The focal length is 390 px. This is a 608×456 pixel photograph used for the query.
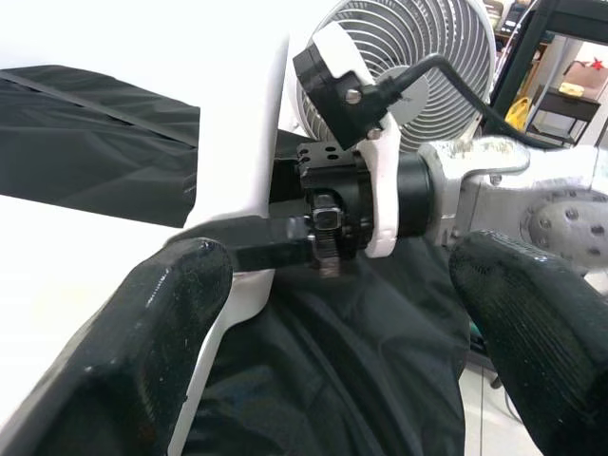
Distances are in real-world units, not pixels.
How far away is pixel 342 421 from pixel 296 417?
0.069ft

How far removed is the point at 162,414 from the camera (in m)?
0.066

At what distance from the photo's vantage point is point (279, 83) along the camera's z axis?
0.574ft

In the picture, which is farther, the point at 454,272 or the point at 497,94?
the point at 497,94

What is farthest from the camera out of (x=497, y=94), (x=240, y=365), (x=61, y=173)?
(x=497, y=94)

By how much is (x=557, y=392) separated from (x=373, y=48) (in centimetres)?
42.6

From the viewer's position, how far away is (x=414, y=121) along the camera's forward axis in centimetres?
48.6

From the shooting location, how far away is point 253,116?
0.175 meters

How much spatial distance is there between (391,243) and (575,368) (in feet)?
0.409

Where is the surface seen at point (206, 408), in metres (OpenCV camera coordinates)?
(-0.045, 0.082, 0.168)

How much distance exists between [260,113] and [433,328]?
0.163 metres

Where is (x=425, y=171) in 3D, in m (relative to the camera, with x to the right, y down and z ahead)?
(0.057, -0.025, 0.190)

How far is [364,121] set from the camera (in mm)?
159

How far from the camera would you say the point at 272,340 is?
204 mm

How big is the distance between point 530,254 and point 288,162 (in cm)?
14.6

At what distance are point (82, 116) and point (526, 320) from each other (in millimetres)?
440

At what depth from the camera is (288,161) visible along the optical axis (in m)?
0.204

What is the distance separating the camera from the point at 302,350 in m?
0.202

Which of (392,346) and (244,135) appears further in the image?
(392,346)

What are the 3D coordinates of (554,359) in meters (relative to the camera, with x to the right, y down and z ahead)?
(0.042, 0.023, 0.065)

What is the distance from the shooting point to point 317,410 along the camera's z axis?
0.175 meters

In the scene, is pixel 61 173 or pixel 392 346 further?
pixel 61 173

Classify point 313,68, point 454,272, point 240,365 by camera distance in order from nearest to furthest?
point 454,272
point 313,68
point 240,365
